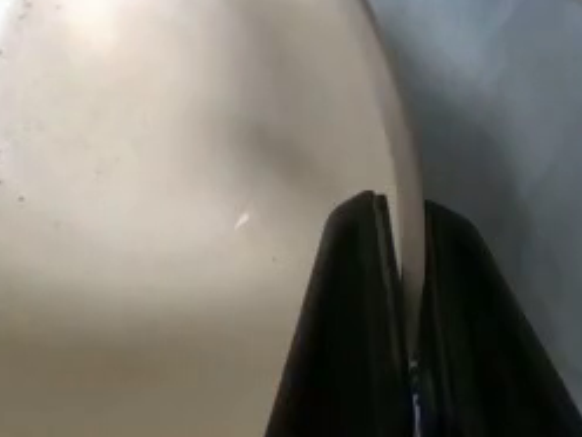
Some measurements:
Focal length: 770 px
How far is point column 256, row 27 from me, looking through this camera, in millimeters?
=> Roughly 150 millimeters
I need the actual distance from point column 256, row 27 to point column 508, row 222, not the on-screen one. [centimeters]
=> Roughly 54.1 centimeters
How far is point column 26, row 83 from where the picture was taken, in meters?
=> Roughly 0.176 meters
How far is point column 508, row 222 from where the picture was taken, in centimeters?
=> Roughly 65.3 centimeters
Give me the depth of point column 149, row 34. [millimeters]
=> Roughly 163 millimeters
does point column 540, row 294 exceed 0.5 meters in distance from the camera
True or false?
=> True
